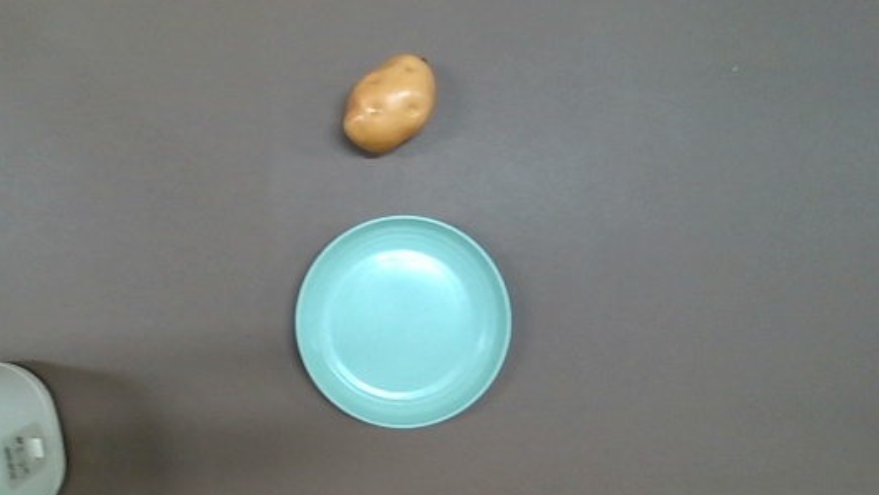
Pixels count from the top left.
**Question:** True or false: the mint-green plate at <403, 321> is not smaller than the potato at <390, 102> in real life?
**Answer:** true

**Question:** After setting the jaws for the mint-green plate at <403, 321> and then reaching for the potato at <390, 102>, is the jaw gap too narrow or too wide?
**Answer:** too wide

